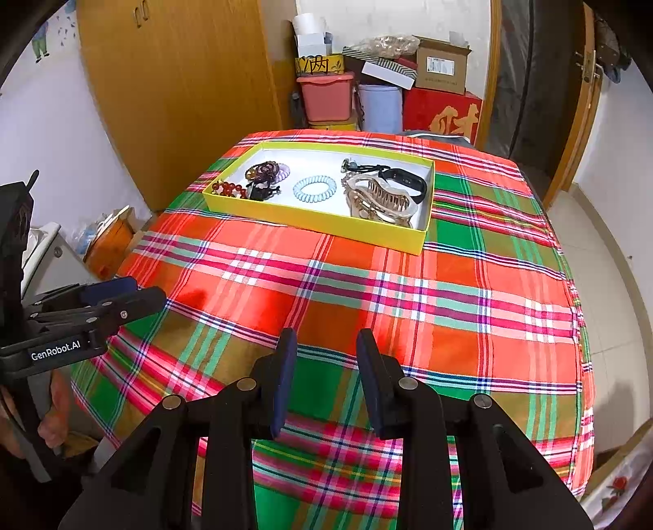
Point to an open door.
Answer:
(531,90)

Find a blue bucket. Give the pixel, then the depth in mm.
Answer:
(380, 108), 869 mm

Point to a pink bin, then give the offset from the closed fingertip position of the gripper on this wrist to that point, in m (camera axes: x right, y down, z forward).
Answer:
[325,96], offset (0.001, -0.736, 0.683)

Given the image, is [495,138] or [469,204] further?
[495,138]

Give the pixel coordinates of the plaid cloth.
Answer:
(367,294)

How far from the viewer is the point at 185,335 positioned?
0.682 ft

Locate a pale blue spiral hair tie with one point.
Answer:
(314,188)

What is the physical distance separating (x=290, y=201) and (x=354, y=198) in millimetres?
86

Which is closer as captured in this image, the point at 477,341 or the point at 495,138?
the point at 477,341

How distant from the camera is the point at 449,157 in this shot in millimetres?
359

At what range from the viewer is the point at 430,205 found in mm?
238

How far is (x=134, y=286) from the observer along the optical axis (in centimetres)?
18.5

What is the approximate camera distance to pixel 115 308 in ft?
0.373

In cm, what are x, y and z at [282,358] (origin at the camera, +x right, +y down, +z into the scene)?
(-1.7, 3.3, 9.5)

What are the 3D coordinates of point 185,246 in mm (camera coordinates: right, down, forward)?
(-175, -35, 281)

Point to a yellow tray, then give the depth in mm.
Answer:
(310,216), 253 mm

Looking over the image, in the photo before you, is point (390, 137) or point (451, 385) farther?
point (390, 137)

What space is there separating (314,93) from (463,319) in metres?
0.981

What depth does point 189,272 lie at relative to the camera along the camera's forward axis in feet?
0.832

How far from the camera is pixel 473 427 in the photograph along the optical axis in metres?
0.056

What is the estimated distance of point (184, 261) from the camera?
267mm

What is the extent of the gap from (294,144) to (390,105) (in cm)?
77.7

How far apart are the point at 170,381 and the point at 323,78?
40.70 inches
